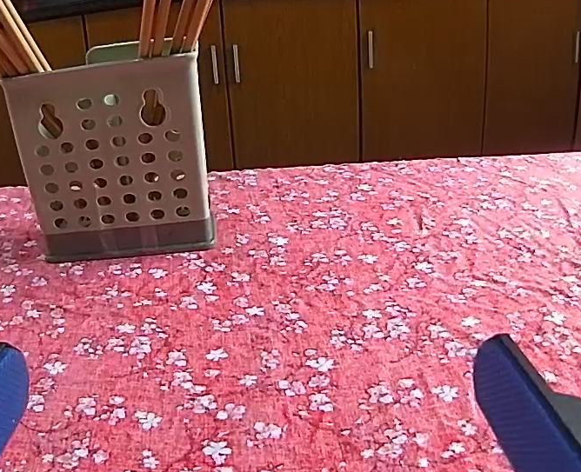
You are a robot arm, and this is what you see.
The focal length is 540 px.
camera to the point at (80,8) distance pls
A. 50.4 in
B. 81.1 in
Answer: A
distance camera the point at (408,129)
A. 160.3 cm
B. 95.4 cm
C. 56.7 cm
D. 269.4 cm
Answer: A
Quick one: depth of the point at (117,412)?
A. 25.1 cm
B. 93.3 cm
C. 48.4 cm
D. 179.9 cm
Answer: A
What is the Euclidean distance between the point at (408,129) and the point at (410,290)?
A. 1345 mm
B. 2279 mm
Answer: A
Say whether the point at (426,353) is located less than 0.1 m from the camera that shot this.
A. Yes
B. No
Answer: B
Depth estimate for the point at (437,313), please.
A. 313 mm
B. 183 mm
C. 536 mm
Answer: A
